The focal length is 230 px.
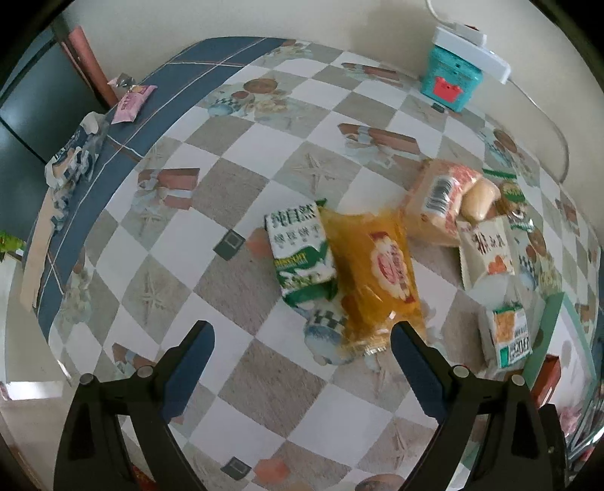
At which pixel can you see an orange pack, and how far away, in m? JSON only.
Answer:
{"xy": [442, 196], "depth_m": 0.149}

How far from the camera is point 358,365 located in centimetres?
16.2

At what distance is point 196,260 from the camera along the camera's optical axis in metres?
0.189

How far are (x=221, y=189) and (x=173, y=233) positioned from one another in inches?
2.47

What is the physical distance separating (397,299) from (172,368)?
0.126 meters

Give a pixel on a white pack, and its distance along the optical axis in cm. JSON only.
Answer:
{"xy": [487, 249], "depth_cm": 16.3}

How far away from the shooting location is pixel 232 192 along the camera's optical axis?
0.676ft

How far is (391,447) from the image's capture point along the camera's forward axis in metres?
0.139

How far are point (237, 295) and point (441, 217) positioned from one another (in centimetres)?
17.0

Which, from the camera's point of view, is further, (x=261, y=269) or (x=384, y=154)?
(x=384, y=154)

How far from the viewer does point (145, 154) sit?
0.229m

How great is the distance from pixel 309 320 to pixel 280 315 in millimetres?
23

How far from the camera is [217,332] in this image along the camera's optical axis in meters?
0.172

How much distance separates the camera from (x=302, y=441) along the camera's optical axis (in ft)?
0.476

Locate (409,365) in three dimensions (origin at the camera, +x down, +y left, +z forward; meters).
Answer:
(0.046, -0.048, 0.086)

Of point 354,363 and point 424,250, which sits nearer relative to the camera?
point 354,363

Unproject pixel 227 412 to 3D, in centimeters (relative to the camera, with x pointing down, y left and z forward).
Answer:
(12.4, 6.0, 15.3)

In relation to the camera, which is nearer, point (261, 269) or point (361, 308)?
point (361, 308)

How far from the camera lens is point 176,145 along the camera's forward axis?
0.750 ft
